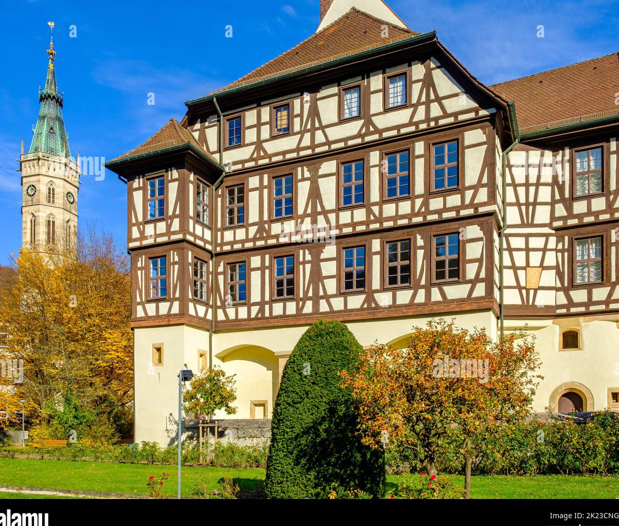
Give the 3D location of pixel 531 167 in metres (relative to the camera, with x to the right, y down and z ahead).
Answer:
(7.66, -3.28, 22.44)

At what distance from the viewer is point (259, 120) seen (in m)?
23.8

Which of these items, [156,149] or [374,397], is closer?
[374,397]

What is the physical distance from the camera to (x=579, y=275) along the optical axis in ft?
70.7

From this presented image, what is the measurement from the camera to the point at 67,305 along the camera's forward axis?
1263 inches

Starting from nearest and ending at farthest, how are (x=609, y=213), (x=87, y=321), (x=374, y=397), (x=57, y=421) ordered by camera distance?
1. (x=374, y=397)
2. (x=609, y=213)
3. (x=57, y=421)
4. (x=87, y=321)

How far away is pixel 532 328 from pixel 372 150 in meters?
7.94

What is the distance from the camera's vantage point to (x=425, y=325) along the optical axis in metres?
19.7

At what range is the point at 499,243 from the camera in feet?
70.2

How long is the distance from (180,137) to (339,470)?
1631 cm

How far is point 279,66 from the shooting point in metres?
24.5

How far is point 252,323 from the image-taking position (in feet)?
74.9

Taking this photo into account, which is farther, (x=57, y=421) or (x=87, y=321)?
(x=87, y=321)

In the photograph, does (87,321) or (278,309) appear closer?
(278,309)

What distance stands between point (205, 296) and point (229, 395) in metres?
4.46

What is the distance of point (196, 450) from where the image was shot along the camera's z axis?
19.9m

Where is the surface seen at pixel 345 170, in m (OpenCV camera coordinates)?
(1.23, -3.14, 22.08)

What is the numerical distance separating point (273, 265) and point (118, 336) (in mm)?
11816

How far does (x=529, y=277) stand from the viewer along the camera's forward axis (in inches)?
858

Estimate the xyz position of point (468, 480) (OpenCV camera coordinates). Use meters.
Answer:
(2.47, 3.39, 10.15)

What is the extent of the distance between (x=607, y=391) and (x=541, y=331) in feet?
8.86

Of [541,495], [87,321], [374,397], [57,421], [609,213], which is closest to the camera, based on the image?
[374,397]

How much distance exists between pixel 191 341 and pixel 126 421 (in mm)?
11076
